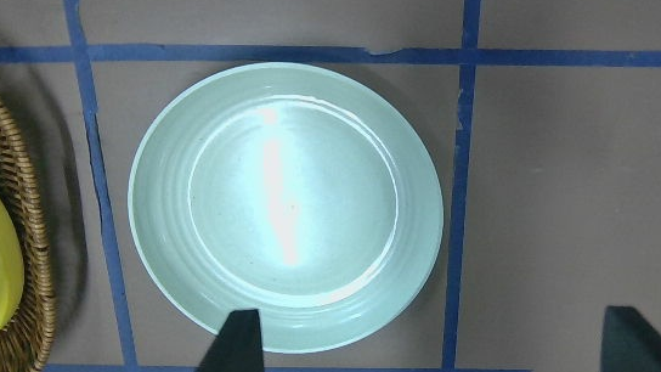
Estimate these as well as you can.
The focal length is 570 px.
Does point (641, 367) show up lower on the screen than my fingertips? Yes.
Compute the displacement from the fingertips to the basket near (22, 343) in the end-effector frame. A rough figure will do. Left: 271 millimeters, down: 117 millimeters, forward: 207 millimeters.
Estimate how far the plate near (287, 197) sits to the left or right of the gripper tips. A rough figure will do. Left: 84 millimeters.
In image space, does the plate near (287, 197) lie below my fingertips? No.
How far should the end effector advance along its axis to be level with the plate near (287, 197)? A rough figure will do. 214 millimeters.
